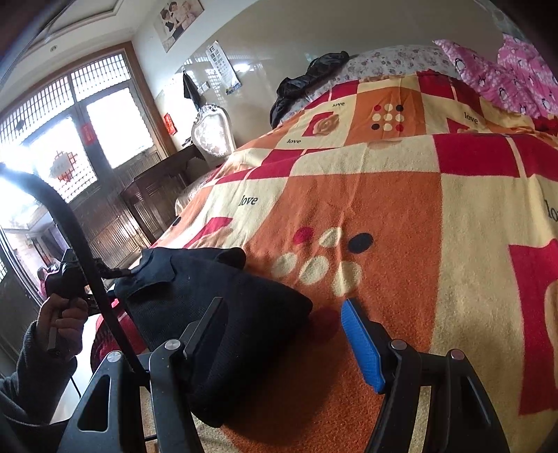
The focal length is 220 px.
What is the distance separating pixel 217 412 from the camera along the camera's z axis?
118 mm

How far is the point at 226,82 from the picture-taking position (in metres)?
1.33

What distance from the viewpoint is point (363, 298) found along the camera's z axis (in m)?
0.16

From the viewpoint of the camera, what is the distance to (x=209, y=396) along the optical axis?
11.9cm

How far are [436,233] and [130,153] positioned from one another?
111.06 inches

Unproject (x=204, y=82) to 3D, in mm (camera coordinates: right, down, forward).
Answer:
(-696, -1484, 1433)

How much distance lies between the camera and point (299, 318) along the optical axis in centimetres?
16.4

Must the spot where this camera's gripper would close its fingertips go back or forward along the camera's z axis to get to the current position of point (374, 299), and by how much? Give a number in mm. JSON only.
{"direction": "forward", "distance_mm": 29}

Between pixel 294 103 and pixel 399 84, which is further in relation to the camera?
pixel 294 103

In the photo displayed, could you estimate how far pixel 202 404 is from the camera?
11.5 cm

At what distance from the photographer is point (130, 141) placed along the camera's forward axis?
1.87 m

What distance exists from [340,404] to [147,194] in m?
1.96

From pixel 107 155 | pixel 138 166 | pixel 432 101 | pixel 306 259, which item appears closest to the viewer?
pixel 306 259

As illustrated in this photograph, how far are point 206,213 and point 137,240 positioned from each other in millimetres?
2344

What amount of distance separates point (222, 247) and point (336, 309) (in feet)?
0.75

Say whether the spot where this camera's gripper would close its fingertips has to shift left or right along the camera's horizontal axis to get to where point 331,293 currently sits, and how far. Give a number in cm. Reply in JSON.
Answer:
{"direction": "right", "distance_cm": 4.4}

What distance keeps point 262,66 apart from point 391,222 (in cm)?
152.2

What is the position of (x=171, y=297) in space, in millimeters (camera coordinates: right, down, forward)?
(-126, 59, 220)

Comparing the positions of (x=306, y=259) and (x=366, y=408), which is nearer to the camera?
(x=366, y=408)

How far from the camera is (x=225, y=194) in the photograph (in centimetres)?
47.5

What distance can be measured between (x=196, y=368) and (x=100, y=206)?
263.5 cm

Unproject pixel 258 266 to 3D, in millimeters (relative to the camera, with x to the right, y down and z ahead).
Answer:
(-28, 25, 261)

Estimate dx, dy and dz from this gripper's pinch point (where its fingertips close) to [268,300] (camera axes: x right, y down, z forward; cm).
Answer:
(-1.1, 0.7, 3.8)

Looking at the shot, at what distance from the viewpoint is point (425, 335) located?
11.4cm

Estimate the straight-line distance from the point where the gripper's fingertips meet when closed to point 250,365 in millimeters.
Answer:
57

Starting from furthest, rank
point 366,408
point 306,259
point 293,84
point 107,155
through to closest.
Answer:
1. point 107,155
2. point 293,84
3. point 306,259
4. point 366,408

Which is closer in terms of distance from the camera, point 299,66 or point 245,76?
point 299,66
